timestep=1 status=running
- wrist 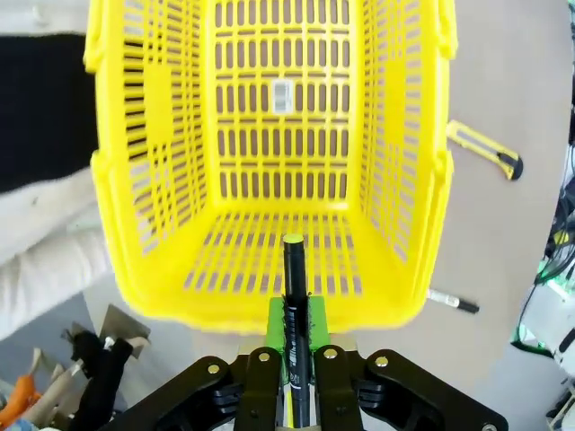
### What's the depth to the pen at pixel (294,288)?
Roughly 136mm.

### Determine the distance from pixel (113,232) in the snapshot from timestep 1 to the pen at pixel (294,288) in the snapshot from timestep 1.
They're about 177mm apart.

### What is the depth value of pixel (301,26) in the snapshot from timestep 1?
I'd say 336mm.

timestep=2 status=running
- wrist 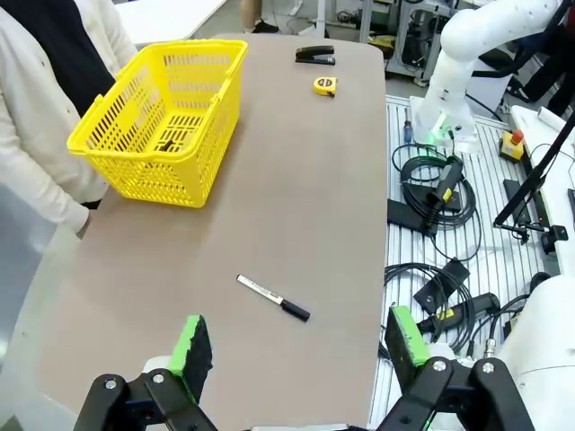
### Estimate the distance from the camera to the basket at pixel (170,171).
Estimated at 485mm.

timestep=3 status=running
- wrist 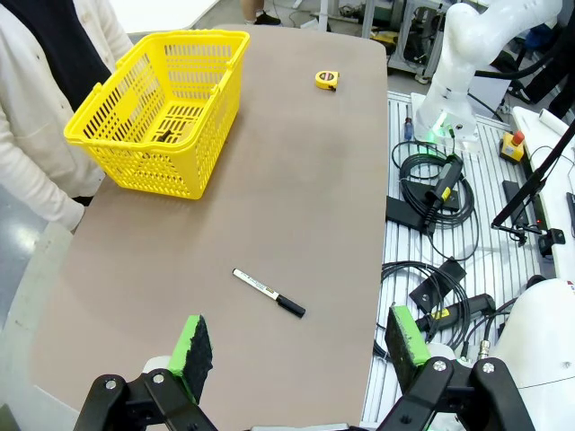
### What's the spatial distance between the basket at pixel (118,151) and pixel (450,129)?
Around 878mm.

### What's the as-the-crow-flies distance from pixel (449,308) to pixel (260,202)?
Roughly 457mm.

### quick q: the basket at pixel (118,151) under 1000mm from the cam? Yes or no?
yes

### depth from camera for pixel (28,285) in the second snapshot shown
About 1462mm.

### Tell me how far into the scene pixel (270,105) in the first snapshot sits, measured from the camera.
It's about 373mm away.

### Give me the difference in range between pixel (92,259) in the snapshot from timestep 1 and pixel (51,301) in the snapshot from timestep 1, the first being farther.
Depth difference is 66mm.

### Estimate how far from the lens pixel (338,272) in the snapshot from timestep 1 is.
About 303mm from the camera.

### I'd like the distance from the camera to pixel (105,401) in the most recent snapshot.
77mm, roughly.

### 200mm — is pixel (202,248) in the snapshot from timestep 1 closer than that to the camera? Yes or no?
no

